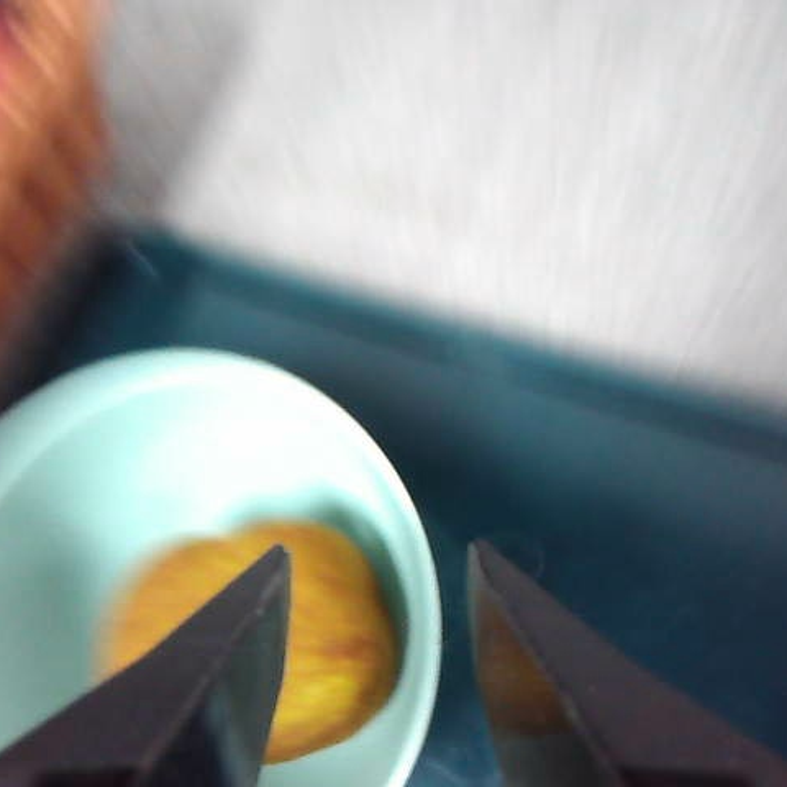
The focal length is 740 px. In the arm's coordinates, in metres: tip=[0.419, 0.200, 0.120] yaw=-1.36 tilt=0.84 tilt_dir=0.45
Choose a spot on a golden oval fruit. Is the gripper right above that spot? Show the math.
Golden oval fruit: at (338, 656)
Spot straight below the gripper: (418, 601)
Gap right in the image: about -0.020 m
Gap up in the image: about -0.009 m
Image right, in the arm's axes = (cos(yaw), sin(yaw)) = (cos(-1.36), sin(-1.36)) = (0.209, -0.978)
Image up, in the arm's axes = (-sin(yaw), cos(yaw)) = (0.978, 0.209)
Move = gap right * image right + gap up * image up = -0.020 * (0.209, -0.978) + (-0.009) * (0.978, 0.209) = (-0.013, 0.018) m
New position = tip + move = (0.419, 0.200) + (-0.013, 0.018) = (0.406, 0.218) m
Distance to move = sqrt((-0.013)^2 + 0.018^2) = 0.022 m
Lined up (within 0.02 m)? 0.022 >= 0.02, so no
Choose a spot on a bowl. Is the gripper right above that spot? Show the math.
Bowl: at (86, 476)
Spot straight below the gripper: (418, 601)
Gap right in the image: about -0.087 m
Gap up in the image: about 0.034 m
Image right, in the arm's axes = (cos(yaw), sin(yaw)) = (cos(-1.36), sin(-1.36)) = (0.209, -0.978)
Image up, in the arm's axes = (-sin(yaw), cos(yaw)) = (0.978, 0.209)
Move = gap right * image right + gap up * image up = -0.087 * (0.209, -0.978) + 0.034 * (0.978, 0.209) = (0.015, 0.092) m
New position = tip + move = (0.419, 0.200) + (0.015, 0.092) = (0.434, 0.292) m
Distance to move = sqrt(0.015^2 + 0.092^2) = 0.093 m
Lined up (within 0.02 m)? 0.093 >= 0.02, so no
